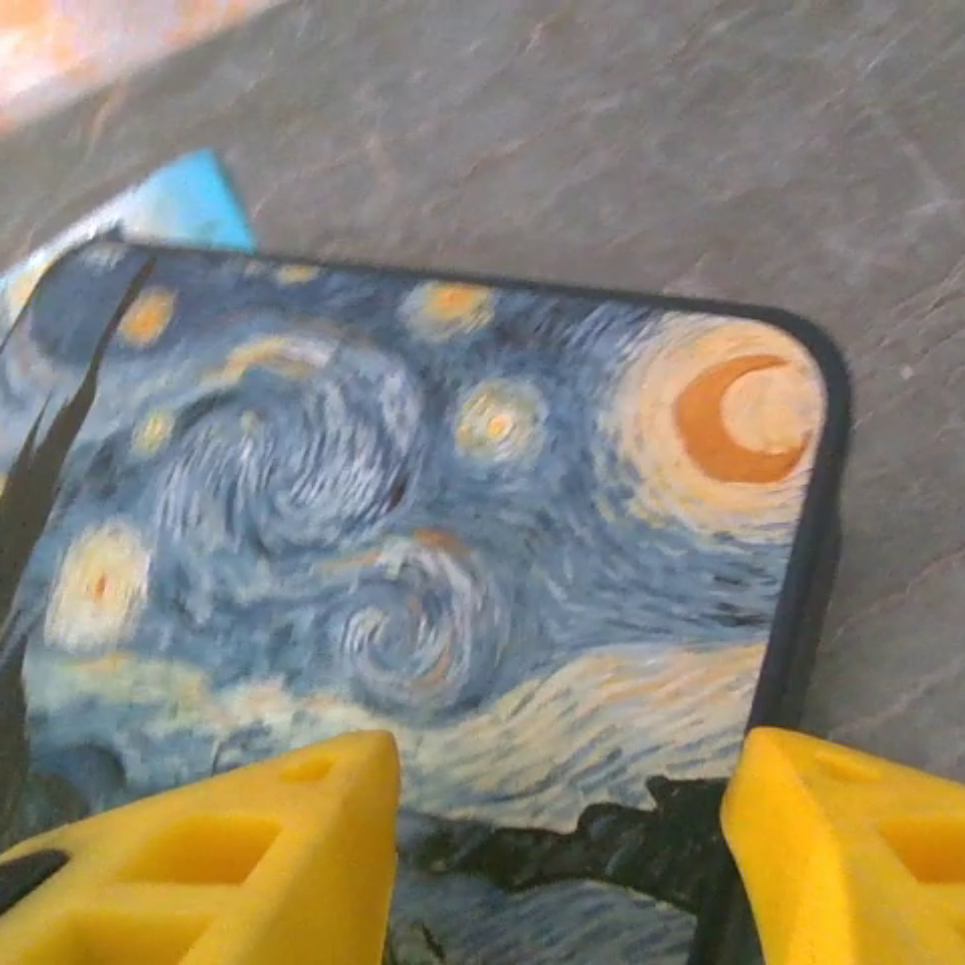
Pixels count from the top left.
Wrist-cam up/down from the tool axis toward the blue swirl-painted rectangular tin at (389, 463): up
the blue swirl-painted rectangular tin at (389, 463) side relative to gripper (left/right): left
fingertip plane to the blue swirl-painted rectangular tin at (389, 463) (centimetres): 4.7
